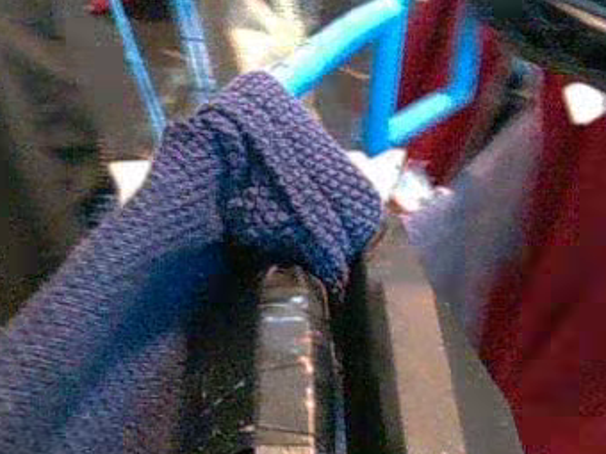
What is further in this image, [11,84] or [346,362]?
[11,84]

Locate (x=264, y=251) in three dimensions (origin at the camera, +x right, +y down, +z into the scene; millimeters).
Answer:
(-5, 3, 82)

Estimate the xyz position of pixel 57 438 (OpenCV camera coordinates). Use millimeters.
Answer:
(-24, 20, 69)

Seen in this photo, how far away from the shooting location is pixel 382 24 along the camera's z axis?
0.131m

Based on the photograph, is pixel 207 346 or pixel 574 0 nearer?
pixel 207 346

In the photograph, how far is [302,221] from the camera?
80 millimetres

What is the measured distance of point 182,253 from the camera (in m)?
0.078

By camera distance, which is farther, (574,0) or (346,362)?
(574,0)

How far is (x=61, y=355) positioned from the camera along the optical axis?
0.069 metres

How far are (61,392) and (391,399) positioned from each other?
3.1cm

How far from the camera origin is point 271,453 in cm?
6.4

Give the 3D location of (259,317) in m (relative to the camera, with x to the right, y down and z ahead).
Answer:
(-0.005, 0.009, 0.076)

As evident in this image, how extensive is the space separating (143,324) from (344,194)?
0.027m

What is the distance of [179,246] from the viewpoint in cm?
7.8

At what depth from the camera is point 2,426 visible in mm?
65

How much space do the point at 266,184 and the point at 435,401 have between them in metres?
0.029

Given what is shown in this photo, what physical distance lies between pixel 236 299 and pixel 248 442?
0.020 m

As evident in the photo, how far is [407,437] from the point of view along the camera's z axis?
67 millimetres

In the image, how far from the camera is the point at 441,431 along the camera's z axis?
0.225ft
